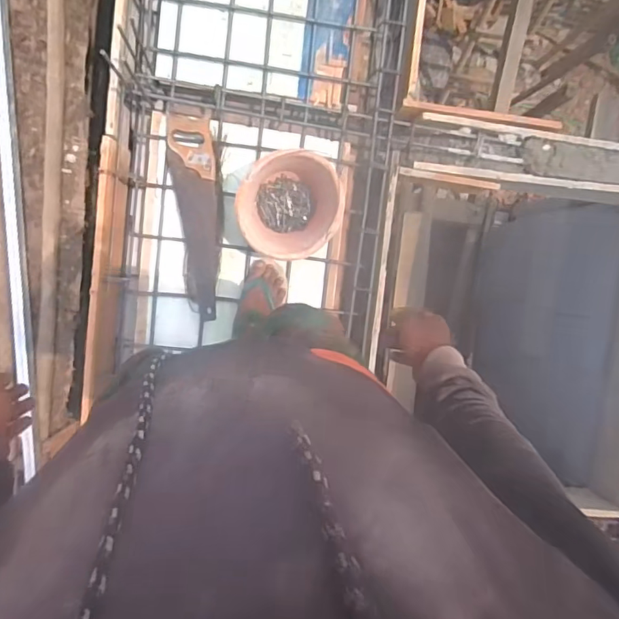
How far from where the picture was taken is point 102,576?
200mm

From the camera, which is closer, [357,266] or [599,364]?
[357,266]

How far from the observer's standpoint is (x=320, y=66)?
140.7 centimetres

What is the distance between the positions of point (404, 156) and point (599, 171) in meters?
0.563

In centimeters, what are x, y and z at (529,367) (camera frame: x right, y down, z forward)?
(91.9, 24.4, 214.7)

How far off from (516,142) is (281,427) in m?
1.368

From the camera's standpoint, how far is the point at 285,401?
32.4 cm

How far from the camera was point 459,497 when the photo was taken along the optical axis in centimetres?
26.1

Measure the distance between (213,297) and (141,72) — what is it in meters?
0.608

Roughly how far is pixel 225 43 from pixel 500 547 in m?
1.444

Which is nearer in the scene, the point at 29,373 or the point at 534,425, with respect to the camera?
the point at 29,373

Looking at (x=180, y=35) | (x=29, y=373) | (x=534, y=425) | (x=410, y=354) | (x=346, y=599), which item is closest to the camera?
(x=346, y=599)

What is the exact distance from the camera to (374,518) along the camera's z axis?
231 mm

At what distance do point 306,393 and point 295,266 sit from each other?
1.122 metres

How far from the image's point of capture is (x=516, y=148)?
4.676ft

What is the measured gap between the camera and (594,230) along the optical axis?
6.115 feet

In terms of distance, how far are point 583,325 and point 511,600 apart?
75.29 inches

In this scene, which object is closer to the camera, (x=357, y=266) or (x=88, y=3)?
(x=357, y=266)

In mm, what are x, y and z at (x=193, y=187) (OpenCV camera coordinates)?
(-302, -318, 1339)

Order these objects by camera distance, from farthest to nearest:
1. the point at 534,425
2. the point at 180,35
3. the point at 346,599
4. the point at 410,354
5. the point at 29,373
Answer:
the point at 534,425 > the point at 29,373 > the point at 180,35 > the point at 410,354 > the point at 346,599

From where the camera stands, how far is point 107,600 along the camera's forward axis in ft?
0.625

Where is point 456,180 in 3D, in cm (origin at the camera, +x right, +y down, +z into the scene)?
(42.0, -36.7, 146.4)

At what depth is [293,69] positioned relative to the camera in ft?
4.582
